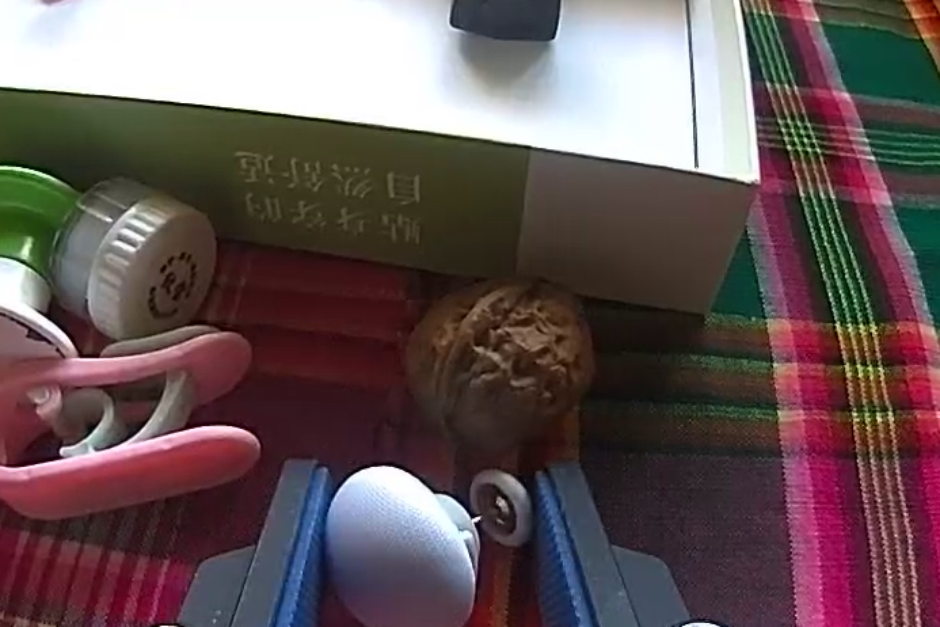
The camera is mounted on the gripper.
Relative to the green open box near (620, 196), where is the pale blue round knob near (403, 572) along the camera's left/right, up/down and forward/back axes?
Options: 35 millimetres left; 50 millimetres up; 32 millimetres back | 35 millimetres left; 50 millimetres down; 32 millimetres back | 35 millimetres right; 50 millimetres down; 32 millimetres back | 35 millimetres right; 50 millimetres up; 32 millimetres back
35 millimetres left; 50 millimetres down; 32 millimetres back
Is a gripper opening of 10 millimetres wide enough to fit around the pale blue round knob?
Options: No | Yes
No
